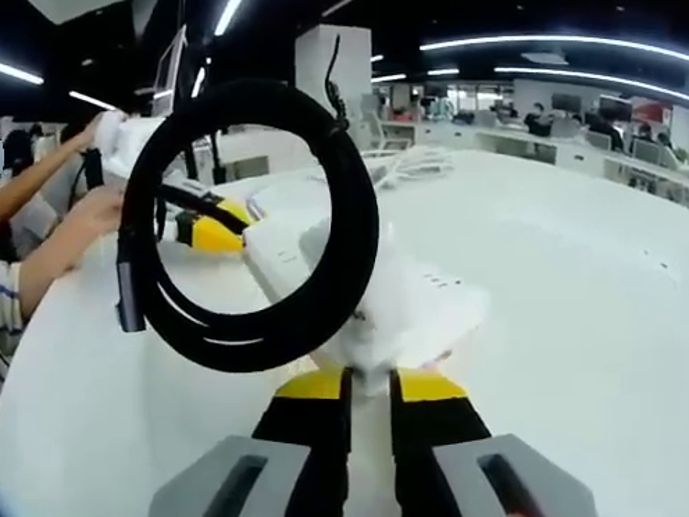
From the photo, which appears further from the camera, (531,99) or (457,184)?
(531,99)

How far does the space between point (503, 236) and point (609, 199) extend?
0.391 m

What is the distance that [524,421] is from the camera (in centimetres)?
10.4

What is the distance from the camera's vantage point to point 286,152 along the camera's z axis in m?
2.062

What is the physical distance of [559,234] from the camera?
0.279 m

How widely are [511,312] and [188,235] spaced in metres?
0.277

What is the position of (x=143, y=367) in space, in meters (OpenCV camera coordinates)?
(-0.132, 0.072, 0.150)

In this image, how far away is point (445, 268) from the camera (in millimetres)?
237

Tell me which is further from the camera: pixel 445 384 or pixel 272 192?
pixel 272 192

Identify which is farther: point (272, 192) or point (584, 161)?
point (584, 161)

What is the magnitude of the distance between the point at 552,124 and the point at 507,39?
2.531 metres

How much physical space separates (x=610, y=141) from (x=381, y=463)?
4304 mm

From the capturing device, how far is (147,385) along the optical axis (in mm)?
137

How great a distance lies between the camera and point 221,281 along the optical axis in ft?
0.796

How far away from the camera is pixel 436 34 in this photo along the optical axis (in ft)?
12.886

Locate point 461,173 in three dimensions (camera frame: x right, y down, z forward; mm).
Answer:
(250, -183, 575)

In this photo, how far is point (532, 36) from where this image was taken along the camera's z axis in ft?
9.398
